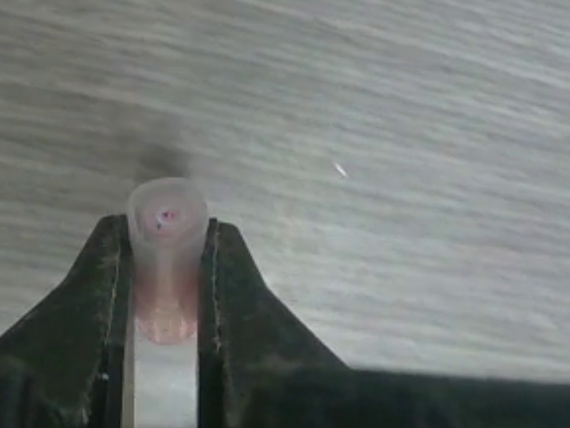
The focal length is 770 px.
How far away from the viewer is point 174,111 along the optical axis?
15.9 cm

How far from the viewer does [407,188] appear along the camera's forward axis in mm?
181

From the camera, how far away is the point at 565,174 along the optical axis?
0.192 m

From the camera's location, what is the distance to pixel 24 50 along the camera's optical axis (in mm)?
147

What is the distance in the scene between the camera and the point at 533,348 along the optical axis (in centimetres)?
20.5

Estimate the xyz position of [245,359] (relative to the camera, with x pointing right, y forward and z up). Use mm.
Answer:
(-4, 84, -15)

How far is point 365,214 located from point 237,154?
1.32 inches

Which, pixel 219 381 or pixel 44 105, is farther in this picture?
pixel 44 105

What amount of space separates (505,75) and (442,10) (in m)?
0.022

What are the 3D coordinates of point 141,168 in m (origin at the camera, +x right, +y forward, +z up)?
(-0.031, 0.161, 0.010)

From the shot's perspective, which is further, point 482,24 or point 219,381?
point 482,24

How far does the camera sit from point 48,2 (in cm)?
14.5

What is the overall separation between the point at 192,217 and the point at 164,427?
72mm

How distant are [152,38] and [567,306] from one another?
0.123m

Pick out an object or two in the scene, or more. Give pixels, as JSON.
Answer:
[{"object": "clear pink cap", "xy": [168, 212]}]

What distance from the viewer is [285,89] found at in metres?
0.165

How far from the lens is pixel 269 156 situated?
0.169 m

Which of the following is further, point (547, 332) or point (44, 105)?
point (547, 332)
